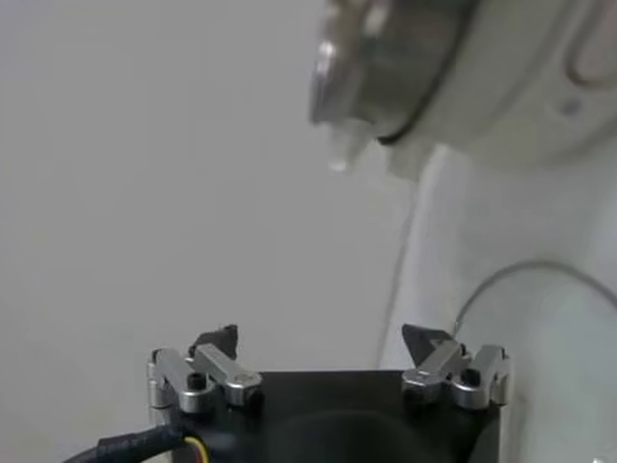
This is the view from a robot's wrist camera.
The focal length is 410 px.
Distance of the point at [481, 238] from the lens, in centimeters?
47.4 centimeters

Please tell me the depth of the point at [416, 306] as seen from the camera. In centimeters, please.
61.0 centimeters

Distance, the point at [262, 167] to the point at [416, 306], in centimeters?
31.9 centimeters

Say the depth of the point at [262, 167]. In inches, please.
26.0 inches

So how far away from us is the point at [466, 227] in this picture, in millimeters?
514 millimeters

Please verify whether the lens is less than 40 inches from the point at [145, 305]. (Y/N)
Y

